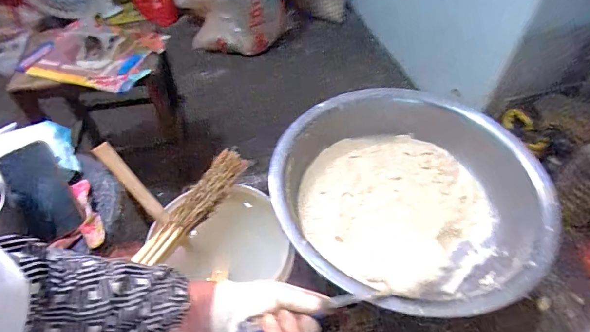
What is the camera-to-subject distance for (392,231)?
0.783 meters

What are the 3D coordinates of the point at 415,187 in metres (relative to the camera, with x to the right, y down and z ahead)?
(0.275, 0.049, 0.839)

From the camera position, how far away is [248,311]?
0.437 metres

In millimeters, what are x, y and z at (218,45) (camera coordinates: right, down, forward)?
(-347, -548, 1675)

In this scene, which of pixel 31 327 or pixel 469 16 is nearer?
pixel 31 327

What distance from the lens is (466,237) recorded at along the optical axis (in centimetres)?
81.2

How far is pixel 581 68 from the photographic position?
1.073m

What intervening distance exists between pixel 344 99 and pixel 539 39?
0.600 m

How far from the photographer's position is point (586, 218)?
41.51 inches

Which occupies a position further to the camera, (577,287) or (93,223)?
(577,287)

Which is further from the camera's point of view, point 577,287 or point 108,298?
point 577,287

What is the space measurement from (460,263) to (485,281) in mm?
69

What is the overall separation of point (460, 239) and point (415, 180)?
158 mm

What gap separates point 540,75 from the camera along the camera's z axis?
3.538ft

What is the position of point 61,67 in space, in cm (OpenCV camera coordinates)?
(-56.4, -23.8, 89.5)

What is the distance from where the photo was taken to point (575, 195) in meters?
1.065

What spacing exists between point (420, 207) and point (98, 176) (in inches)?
25.21

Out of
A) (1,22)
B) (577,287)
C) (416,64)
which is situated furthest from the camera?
(1,22)

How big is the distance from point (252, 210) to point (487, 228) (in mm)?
522

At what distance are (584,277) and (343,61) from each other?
1002 mm

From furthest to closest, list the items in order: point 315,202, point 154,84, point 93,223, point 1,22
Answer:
1. point 1,22
2. point 154,84
3. point 315,202
4. point 93,223

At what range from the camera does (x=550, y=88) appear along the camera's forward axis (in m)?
1.114

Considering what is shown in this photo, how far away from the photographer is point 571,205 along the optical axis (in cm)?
106.9
